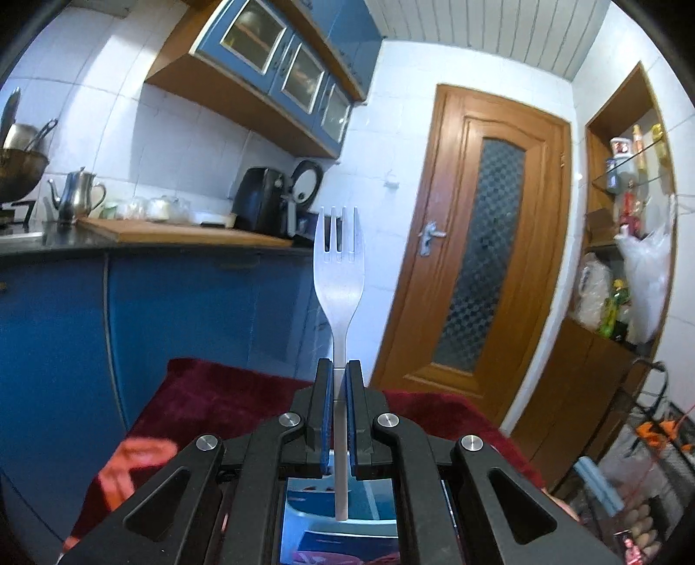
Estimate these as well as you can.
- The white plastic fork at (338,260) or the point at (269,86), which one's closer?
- The white plastic fork at (338,260)
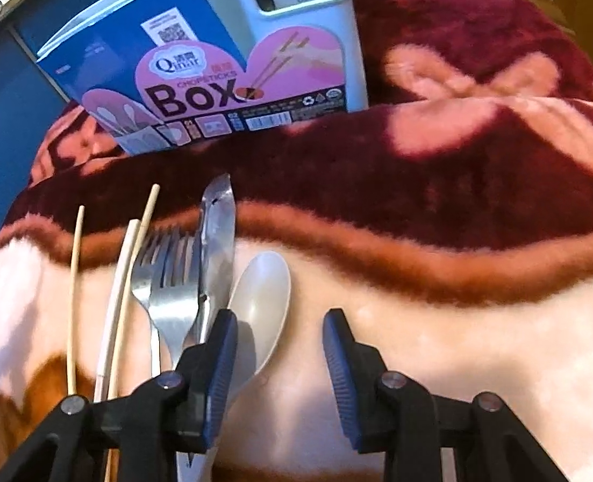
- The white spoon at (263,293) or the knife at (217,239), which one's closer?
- The white spoon
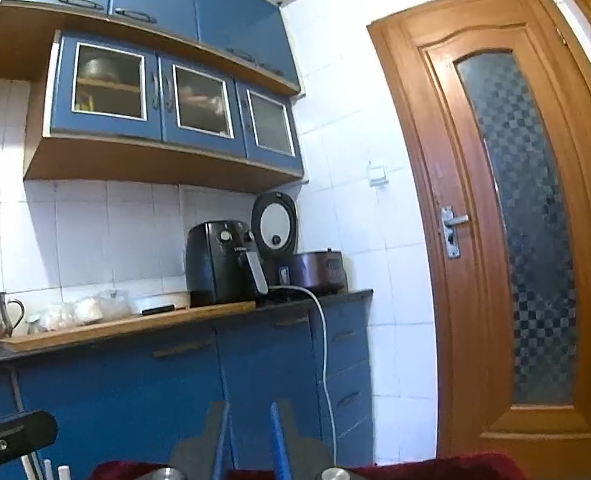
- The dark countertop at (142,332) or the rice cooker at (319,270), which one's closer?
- The dark countertop
